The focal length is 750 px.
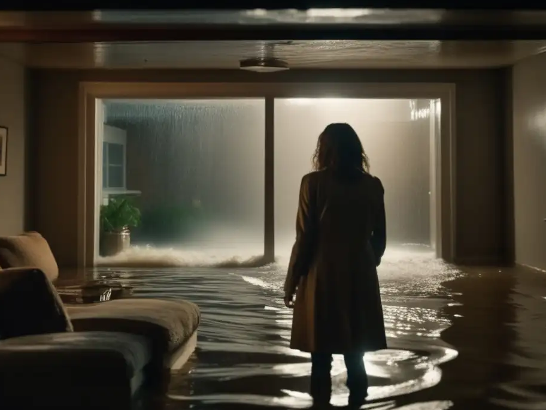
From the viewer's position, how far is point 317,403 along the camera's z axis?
12.0 feet

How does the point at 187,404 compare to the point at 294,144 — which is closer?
the point at 187,404

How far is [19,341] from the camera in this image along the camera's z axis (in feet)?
11.2

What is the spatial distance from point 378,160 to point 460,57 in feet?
7.82

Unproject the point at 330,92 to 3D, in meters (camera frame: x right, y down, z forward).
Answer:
(0.80, -1.55, 10.31)

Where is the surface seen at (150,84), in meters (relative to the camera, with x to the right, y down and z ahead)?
(-1.67, -1.64, 10.24)

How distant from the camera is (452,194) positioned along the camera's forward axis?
10361 millimetres

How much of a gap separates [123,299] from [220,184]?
588 cm

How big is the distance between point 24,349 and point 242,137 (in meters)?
7.77

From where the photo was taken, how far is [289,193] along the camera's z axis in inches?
425

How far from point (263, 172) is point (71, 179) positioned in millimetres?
2649

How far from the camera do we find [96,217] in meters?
10.4

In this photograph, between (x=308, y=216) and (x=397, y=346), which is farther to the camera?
(x=397, y=346)

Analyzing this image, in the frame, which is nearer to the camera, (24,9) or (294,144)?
(24,9)

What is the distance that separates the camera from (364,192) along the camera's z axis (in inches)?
143

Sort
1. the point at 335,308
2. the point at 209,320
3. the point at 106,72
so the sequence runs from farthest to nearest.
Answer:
the point at 106,72 > the point at 209,320 > the point at 335,308

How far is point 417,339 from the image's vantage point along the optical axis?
5.23 meters

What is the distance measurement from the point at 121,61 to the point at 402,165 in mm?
4389

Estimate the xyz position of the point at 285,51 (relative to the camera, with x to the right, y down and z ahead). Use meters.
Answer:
(0.15, -1.79, 8.77)

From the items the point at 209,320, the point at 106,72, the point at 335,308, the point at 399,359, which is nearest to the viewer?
the point at 335,308

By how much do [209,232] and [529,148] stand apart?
14.9 ft

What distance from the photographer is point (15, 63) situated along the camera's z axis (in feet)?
31.7

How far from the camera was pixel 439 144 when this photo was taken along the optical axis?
10.6 meters
